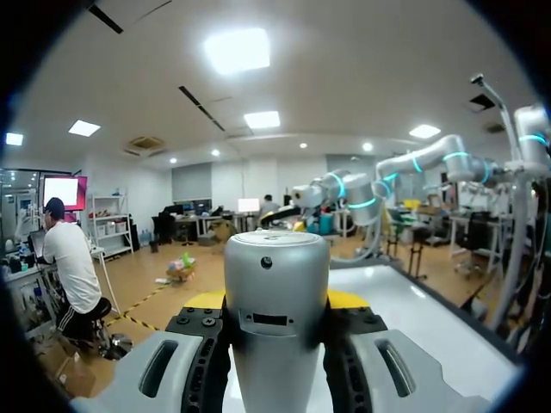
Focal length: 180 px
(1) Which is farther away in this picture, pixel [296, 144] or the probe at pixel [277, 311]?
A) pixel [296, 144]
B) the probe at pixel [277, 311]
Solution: A) pixel [296, 144]
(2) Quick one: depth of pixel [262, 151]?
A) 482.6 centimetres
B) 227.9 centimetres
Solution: A) 482.6 centimetres
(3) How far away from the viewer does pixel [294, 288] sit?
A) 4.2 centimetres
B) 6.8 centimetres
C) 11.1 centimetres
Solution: B) 6.8 centimetres
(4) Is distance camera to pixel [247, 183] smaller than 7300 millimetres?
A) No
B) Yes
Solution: B) Yes
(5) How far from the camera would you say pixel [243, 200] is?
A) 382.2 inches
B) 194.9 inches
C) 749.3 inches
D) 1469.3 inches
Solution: B) 194.9 inches
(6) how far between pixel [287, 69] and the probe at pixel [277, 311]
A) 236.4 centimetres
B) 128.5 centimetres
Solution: A) 236.4 centimetres
